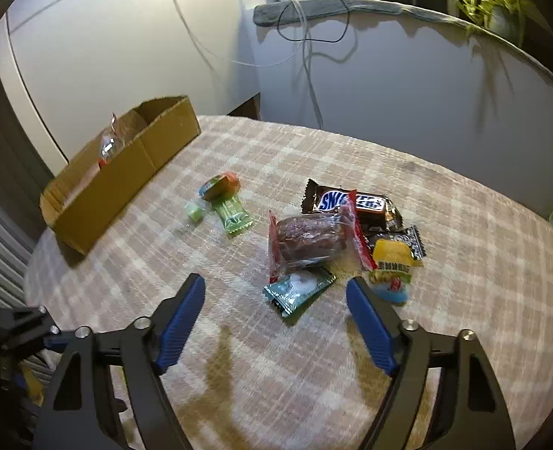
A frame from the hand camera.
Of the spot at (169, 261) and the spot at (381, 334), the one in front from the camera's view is the spot at (381, 334).
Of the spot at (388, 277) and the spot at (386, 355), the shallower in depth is the spot at (386, 355).
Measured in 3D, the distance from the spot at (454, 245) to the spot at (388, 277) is 8.2 cm.
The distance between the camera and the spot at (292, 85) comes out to 62.0 cm.
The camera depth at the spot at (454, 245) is 14.7 cm.
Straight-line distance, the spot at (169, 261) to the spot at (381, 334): 17.5 cm.
